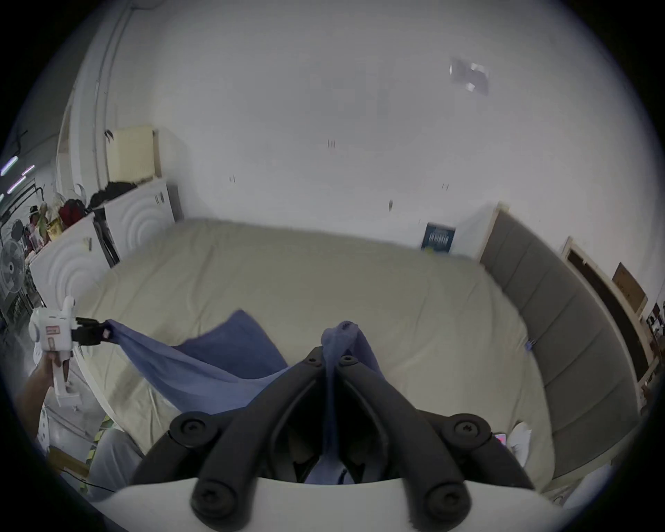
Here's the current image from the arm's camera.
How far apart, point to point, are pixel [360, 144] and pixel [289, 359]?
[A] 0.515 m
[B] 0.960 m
[B] 0.960 m
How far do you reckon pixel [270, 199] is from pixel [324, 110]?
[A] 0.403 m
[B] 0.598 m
[B] 0.598 m
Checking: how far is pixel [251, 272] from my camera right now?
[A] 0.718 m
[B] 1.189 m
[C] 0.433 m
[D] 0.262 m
[A] 0.718 m
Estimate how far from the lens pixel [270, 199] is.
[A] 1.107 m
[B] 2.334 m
[A] 1.107 m
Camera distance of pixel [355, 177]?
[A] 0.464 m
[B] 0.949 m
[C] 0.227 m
[B] 0.949 m
